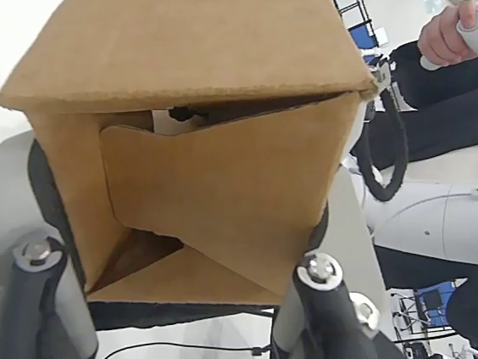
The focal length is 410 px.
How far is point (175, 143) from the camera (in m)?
0.100
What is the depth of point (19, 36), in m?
0.526
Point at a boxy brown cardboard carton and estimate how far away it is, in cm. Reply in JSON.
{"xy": [208, 213], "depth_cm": 11.0}
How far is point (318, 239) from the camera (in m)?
0.100
